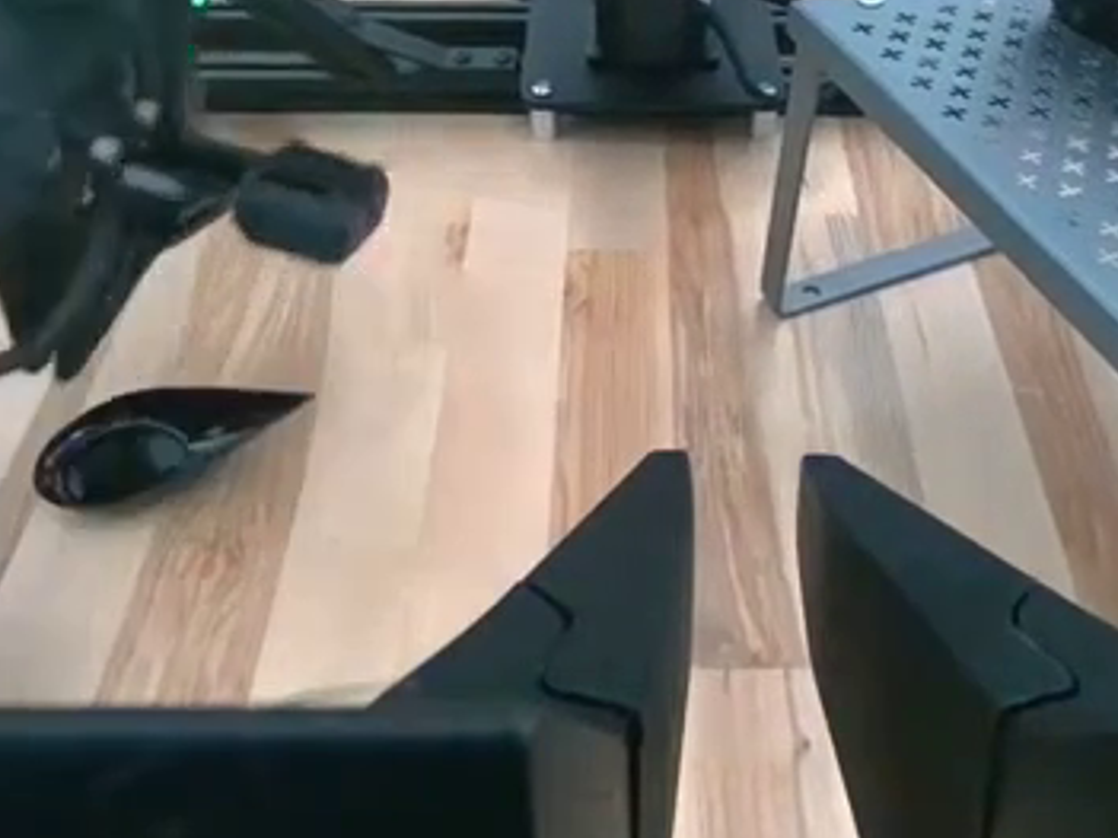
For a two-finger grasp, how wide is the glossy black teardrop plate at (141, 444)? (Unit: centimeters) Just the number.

3.6

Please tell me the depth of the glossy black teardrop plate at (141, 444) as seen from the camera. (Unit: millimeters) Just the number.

356

